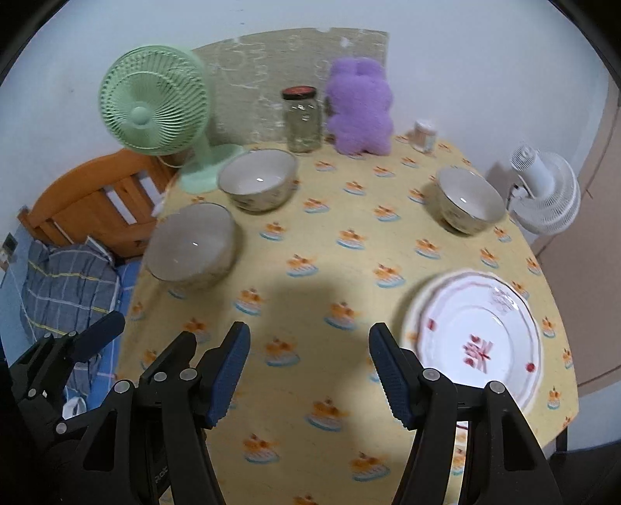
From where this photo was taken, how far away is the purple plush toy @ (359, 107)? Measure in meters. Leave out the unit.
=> 0.385
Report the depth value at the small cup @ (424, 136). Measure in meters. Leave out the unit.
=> 0.437
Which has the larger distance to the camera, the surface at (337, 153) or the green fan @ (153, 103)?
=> surface at (337, 153)
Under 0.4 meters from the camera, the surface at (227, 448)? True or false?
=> True.
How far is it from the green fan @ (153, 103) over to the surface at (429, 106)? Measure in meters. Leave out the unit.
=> 0.597
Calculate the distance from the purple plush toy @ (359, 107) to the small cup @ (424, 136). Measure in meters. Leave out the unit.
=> 0.171
